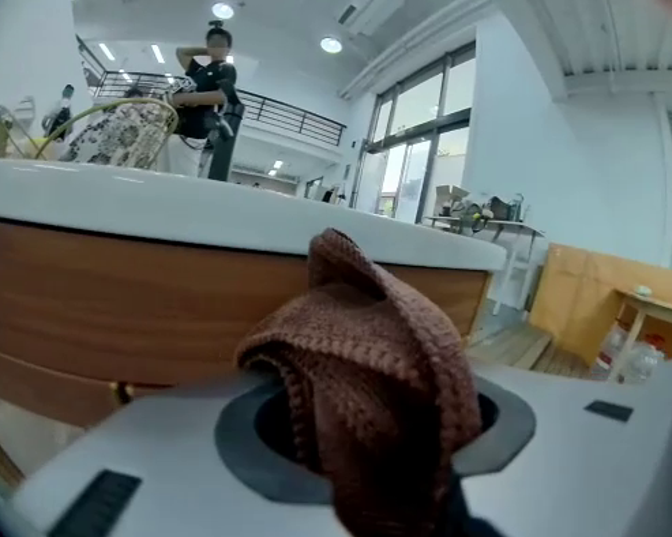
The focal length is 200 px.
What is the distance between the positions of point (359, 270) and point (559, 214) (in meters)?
2.309

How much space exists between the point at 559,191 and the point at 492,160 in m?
0.890

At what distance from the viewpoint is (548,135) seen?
3.703 ft

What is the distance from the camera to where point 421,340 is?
0.207 feet

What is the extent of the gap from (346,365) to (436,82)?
4.821 metres

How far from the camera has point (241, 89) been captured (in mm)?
3834

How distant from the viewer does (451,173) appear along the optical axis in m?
2.606

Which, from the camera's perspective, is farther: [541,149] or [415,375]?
[541,149]

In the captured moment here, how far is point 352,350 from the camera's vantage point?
0.227 feet

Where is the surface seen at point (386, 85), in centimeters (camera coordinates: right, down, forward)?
(108.2, -460.2, 390.5)

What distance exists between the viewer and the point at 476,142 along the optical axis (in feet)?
6.360

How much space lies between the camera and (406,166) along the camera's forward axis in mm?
3503

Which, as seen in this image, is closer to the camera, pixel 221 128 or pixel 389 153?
pixel 221 128

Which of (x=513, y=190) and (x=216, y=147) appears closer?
(x=216, y=147)

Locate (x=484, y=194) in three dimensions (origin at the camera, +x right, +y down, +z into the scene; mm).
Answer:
(1706, -858, 1899)

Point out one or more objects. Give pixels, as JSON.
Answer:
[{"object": "brown knitted cloth", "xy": [378, 398]}]

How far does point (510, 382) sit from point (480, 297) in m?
0.131

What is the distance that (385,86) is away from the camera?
3.973m
